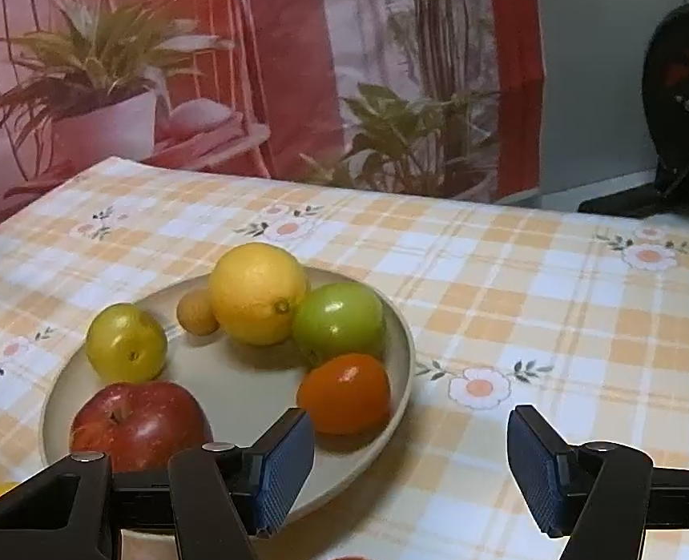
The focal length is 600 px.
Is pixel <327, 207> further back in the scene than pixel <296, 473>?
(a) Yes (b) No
(a) Yes
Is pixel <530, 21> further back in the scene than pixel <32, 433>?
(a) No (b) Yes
(b) Yes
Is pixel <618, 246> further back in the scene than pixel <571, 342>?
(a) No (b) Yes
(b) Yes
